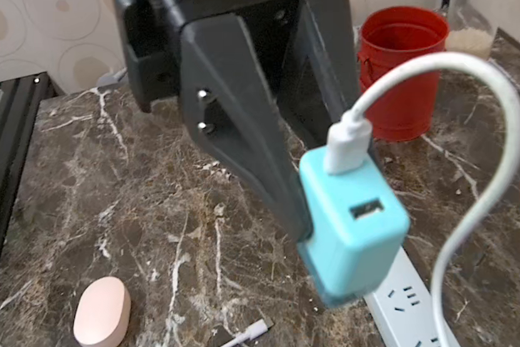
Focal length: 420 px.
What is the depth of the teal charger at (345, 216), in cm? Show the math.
Physical size ≈ 5.1 cm
Opposite edges: (314, 149), (378, 286)
Apparent size = √((378 - 314)² + (286 - 149)²) = 151 px
Depth = focal length · physical size / apparent size = 420 · 5.1 / 151 = 14.2 cm
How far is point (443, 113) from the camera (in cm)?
53.7
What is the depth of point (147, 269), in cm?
41.4
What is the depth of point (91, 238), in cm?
45.0
